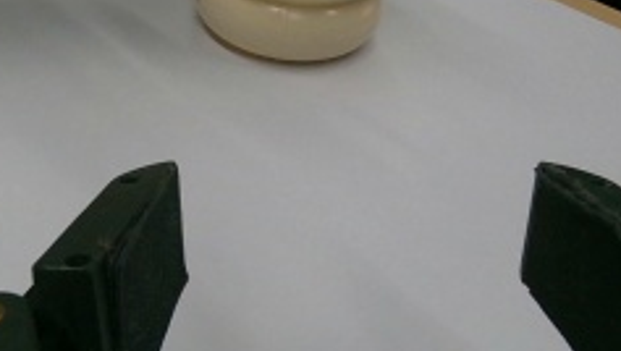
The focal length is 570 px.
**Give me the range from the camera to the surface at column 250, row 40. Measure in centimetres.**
28.6 cm

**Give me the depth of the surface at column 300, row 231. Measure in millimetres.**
211 mm

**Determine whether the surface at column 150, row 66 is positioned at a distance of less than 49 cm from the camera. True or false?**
True

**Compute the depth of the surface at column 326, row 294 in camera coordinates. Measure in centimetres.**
19.2 cm

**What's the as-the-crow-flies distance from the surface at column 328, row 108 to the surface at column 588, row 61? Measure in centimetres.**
18.1 cm

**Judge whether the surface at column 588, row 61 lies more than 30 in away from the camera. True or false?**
False

